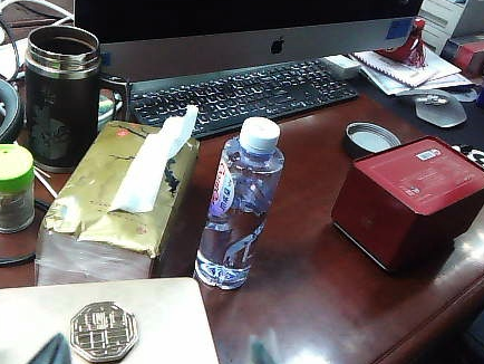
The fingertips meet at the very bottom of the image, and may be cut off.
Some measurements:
If the gripper were to line up with the tissue pack @ (x=88, y=242), would it shift left or right? Use a full sentence.
Answer: From the hand's current position, the tissue pack @ (x=88, y=242) is to the left.
How deep is the tissue pack @ (x=88, y=242) relative to the fingertips, in the gripper's pointing direction? (Unit: cm) A rough figure will do. Use a full sentence.
Answer: In the gripper's forward direction, the gap from the tips to the tissue pack @ (x=88, y=242) measures 25 centimeters.
